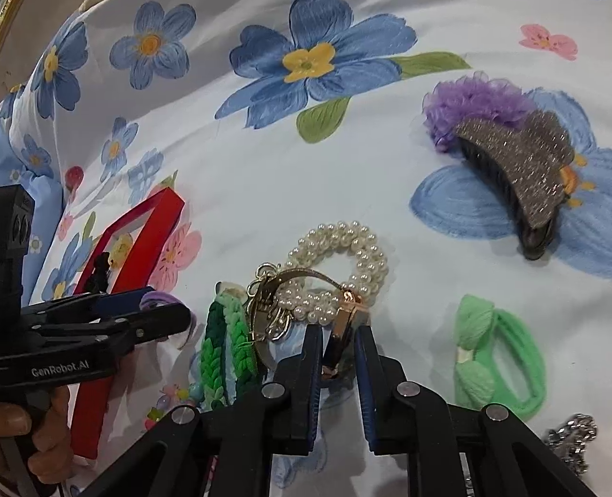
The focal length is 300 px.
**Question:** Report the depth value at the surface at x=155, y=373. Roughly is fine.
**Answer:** 18 cm

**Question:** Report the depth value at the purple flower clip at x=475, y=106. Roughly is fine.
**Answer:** 15 cm

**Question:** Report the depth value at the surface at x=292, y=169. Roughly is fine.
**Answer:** 23 cm

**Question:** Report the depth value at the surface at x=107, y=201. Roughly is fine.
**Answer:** 48 cm

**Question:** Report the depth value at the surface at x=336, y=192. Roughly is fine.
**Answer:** 20 cm

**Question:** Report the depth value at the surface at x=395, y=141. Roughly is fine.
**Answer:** 20 cm

